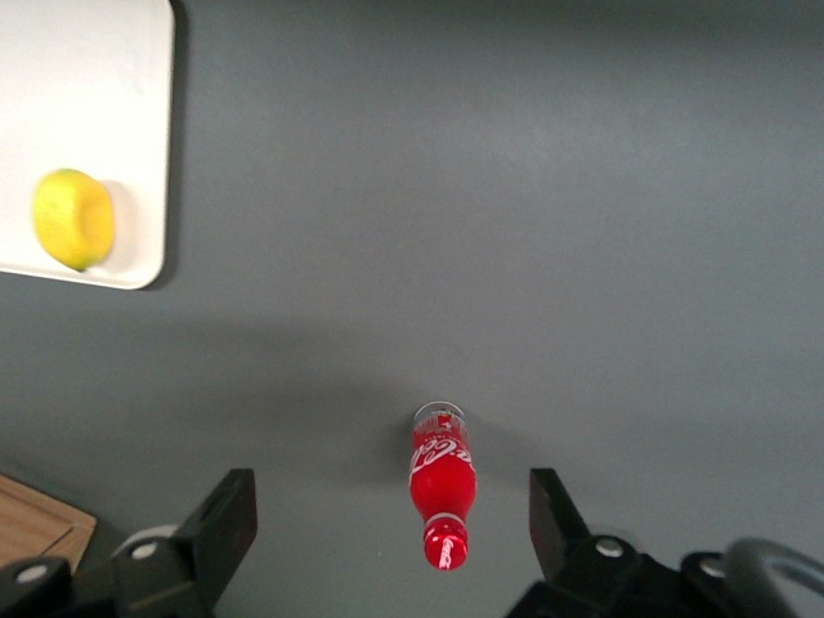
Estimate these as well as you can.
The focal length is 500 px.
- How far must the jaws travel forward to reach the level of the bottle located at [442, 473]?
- Approx. 18.7 centimeters.
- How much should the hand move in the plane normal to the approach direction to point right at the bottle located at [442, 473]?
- The gripper should go 2.6 centimeters to the right and 8.7 centimeters down.
